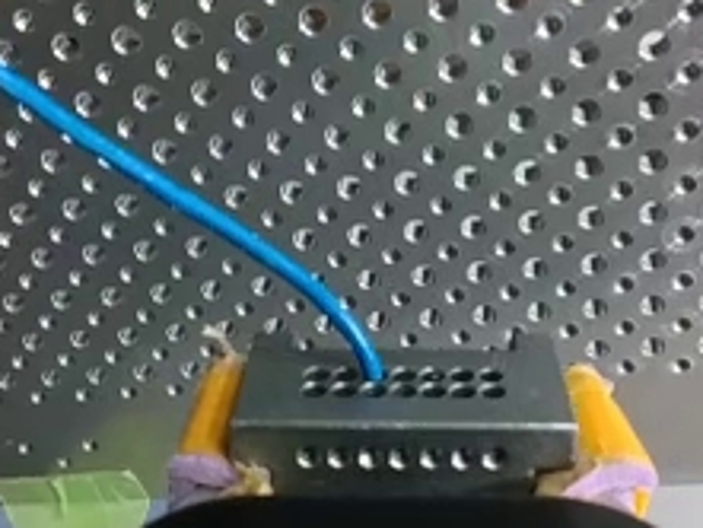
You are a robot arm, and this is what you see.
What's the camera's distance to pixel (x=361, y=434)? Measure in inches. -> Roughly 4.5 in.
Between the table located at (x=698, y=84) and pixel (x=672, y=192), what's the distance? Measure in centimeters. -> Roughly 3.9 cm.
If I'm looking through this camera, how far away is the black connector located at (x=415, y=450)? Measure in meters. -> Roughly 0.115 m.
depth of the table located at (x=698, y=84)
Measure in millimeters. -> Roughly 285 mm.
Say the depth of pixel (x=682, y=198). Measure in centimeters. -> Roughly 31.0 cm.
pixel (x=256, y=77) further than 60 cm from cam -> Nope.
